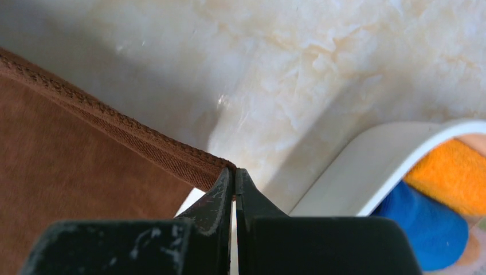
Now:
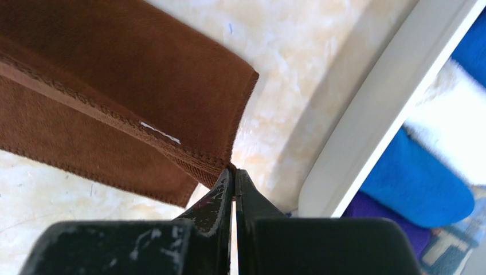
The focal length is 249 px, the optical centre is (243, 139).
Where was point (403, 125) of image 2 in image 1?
out of view
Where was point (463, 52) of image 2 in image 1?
hidden
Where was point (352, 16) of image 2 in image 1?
[269, 171]
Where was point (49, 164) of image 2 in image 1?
out of view
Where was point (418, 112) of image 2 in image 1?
out of view
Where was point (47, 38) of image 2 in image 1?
out of view
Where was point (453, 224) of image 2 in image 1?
out of view
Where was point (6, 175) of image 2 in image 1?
out of view
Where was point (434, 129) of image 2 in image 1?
out of view
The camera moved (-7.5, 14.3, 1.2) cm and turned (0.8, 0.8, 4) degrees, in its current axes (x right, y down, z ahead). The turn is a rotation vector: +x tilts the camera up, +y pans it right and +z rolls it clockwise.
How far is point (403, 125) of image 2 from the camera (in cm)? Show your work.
Match in image 1: out of view, so can't triangulate
Depth ~ 21.3 cm
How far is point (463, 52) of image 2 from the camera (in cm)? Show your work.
Match in image 1: hidden, so can't triangulate
Depth ~ 18.6 cm
